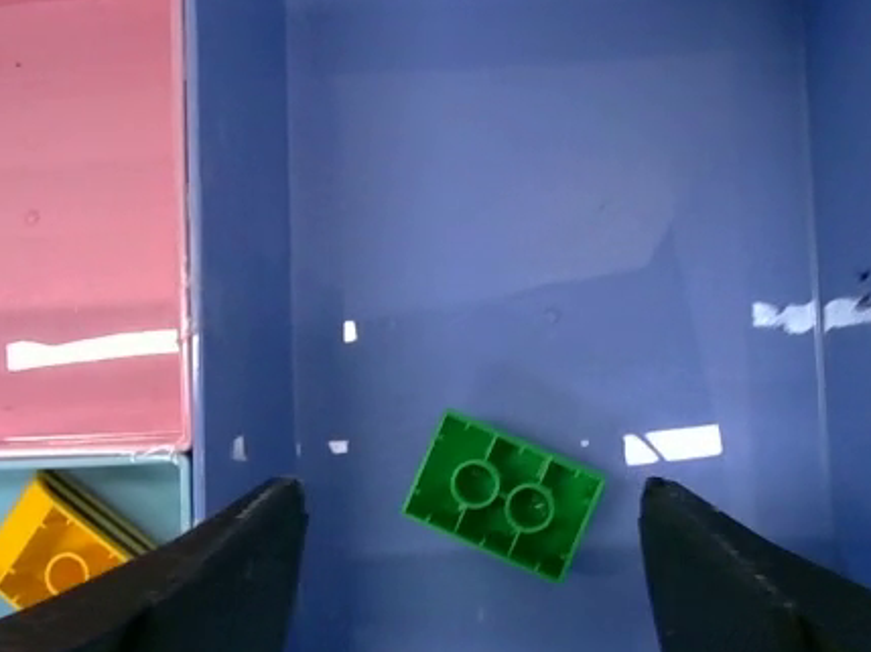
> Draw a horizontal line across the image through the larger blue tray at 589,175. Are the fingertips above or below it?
below
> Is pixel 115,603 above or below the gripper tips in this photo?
below
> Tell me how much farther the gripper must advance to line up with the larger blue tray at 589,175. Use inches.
4.8 inches
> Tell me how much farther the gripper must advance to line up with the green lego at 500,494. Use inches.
1.5 inches
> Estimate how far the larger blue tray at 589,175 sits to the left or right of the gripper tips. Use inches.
1.4 inches to the right
